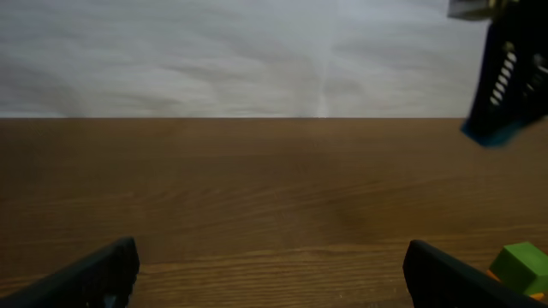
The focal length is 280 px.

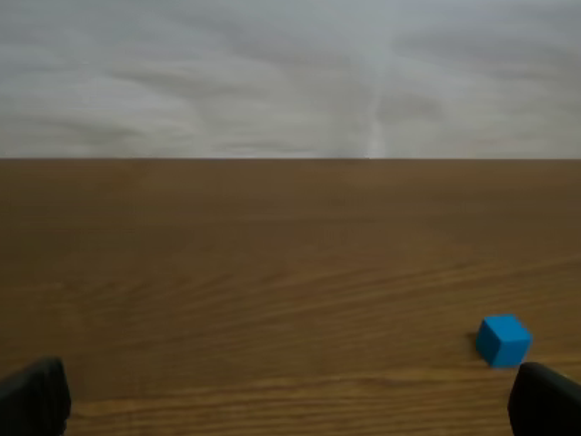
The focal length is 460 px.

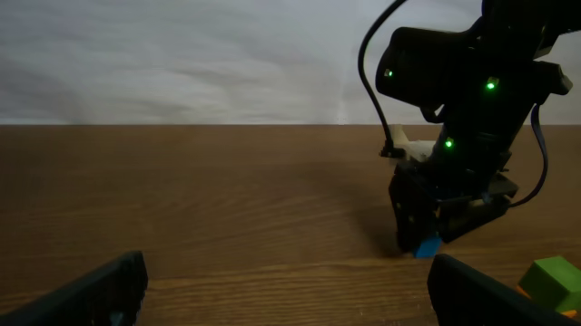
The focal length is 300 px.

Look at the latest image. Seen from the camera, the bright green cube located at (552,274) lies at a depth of 216 mm.
